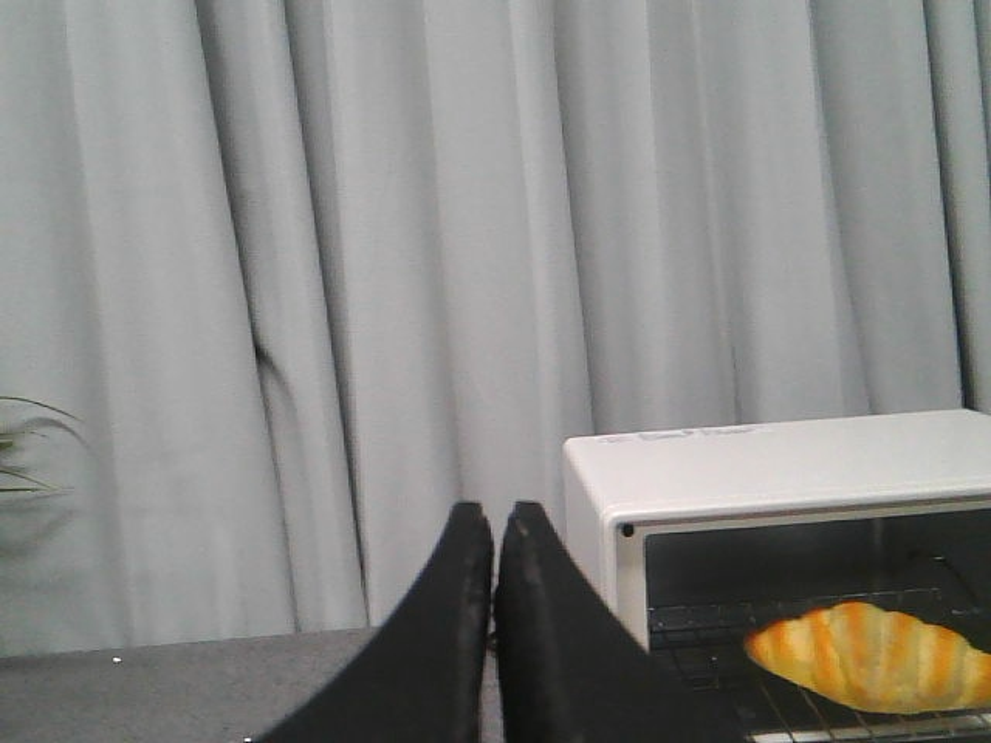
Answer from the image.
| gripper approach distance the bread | 26 cm. |
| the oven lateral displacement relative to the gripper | 11 cm right. |
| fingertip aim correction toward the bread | 23 cm right and 26 cm down. |
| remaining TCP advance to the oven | 30 cm. |
